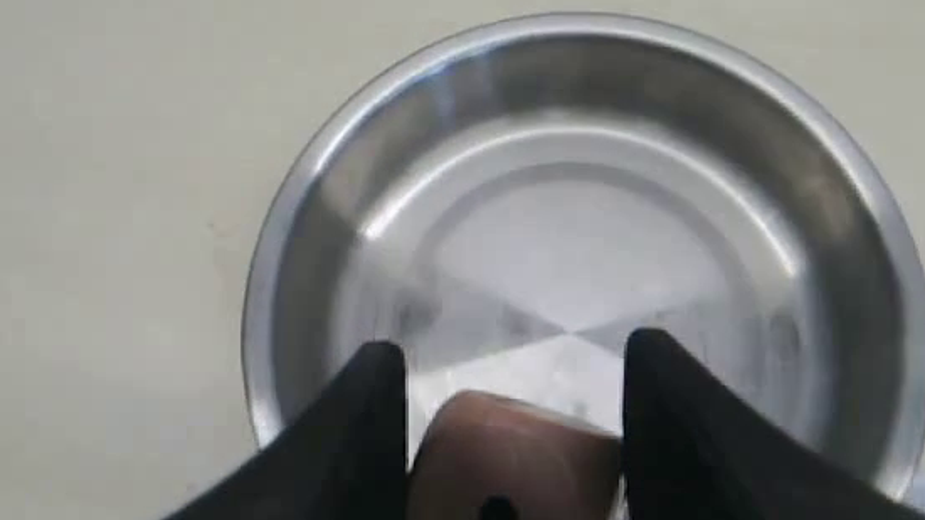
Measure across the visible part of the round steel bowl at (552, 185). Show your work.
True size: about 17.8 cm
Edge pixels: (268, 215), (920, 269)
Size in the image = sqrt((920 - 268)^2 + (269 - 215)^2) = 654 px
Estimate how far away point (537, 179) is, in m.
0.285
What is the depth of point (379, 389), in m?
0.099
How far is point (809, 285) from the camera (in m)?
0.255
